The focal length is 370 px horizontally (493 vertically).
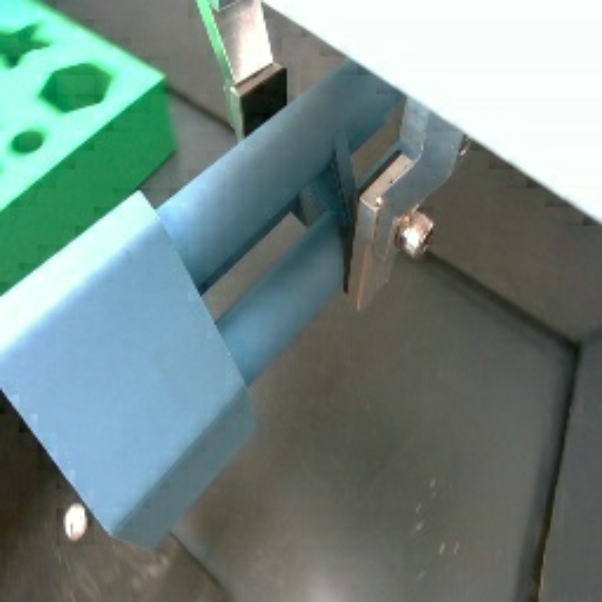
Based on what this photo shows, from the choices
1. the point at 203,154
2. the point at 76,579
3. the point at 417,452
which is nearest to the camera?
the point at 76,579

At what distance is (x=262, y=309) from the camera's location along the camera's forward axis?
0.114 m

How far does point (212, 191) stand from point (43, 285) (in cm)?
4.3

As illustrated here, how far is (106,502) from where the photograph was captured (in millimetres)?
82

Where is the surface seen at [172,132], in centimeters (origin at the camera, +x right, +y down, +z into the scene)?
(-10.0, -10.4, 30.0)

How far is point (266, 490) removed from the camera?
194mm

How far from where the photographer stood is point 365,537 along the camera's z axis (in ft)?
0.608

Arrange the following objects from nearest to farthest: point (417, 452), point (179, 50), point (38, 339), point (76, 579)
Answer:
point (38, 339)
point (76, 579)
point (417, 452)
point (179, 50)

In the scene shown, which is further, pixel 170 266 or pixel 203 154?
pixel 203 154

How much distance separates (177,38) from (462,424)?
13.21 inches

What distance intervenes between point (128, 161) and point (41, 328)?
22.8 centimetres

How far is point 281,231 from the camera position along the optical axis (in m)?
0.276

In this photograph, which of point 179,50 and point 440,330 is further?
point 179,50

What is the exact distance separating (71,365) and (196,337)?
0.027m

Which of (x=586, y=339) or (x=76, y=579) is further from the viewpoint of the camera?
(x=586, y=339)

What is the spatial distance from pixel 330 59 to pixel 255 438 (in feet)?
0.702

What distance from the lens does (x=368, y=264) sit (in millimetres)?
116

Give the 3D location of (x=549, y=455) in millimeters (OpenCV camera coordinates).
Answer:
(146, 66, 208)

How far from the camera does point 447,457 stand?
0.673ft

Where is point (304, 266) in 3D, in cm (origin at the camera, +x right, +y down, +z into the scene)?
(0.3, -0.8, 12.1)

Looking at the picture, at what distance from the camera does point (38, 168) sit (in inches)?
8.79

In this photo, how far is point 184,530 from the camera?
18.3 centimetres

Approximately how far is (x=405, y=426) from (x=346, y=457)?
0.038 meters
